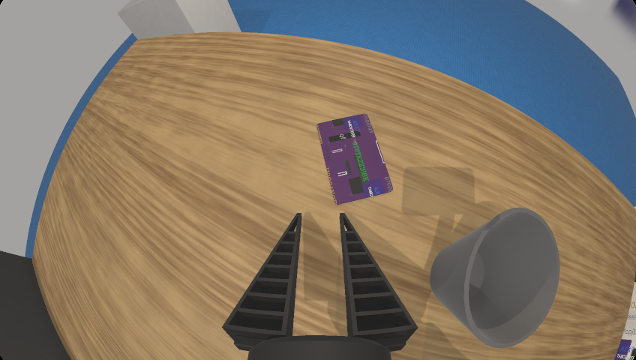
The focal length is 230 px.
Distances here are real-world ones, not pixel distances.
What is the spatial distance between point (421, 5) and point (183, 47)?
7.519 feet

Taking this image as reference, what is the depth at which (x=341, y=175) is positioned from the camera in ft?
0.666

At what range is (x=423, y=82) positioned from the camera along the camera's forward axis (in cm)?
23.1

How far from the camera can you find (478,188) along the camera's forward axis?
183 mm

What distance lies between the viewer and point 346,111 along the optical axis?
22.7 cm

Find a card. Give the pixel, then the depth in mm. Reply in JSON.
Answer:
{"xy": [353, 159], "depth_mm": 207}

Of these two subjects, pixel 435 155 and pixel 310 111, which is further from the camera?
pixel 310 111

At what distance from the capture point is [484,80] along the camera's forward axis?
1.203 meters

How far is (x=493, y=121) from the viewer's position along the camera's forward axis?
20.4cm

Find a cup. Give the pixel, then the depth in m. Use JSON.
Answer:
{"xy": [500, 277], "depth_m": 0.131}

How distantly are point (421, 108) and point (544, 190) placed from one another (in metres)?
0.182

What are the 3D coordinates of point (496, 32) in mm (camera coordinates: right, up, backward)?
(1777, 1464, -1396)

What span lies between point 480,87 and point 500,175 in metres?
1.507

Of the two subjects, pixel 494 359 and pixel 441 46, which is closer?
pixel 494 359

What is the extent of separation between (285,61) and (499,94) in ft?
5.421

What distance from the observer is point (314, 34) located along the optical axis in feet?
4.917

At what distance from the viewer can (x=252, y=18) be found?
1729mm

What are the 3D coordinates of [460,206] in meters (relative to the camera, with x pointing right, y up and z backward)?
(0.132, -0.025, -0.180)

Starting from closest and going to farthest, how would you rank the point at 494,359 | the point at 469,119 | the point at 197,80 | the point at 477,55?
the point at 494,359
the point at 469,119
the point at 197,80
the point at 477,55
